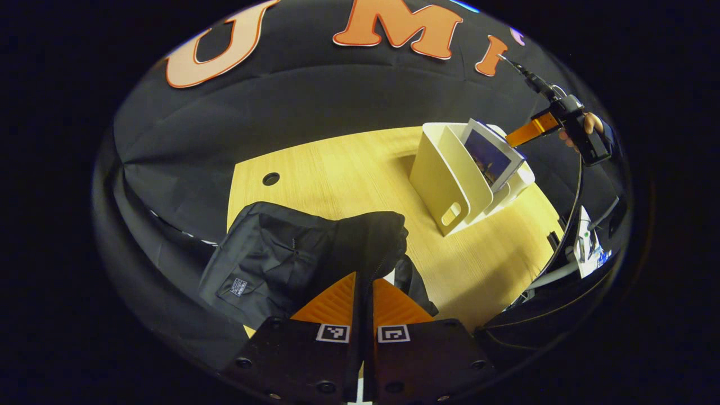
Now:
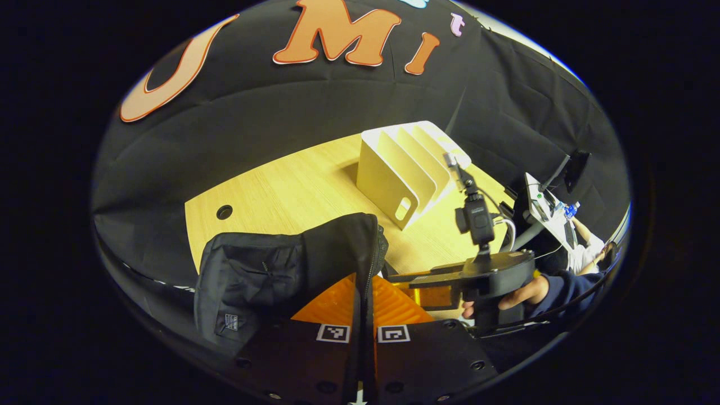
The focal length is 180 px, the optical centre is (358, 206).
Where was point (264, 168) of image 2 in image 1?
[320, 145]
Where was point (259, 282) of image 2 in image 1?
[282, 257]
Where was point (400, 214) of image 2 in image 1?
[446, 219]
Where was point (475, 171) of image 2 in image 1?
[535, 191]
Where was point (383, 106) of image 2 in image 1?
[452, 101]
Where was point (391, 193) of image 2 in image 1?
[442, 195]
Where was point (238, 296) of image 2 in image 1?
[257, 264]
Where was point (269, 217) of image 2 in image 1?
[313, 194]
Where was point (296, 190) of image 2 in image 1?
[347, 172]
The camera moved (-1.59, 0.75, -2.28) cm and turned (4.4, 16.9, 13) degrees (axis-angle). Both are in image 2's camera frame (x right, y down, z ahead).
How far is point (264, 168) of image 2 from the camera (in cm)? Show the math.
In image 1: (320, 145)
Lens distortion: too large to triangulate
Depth ~ 55.2 cm
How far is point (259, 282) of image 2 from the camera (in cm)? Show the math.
In image 1: (282, 257)
Lens distortion: too large to triangulate
Depth ~ 26.7 cm
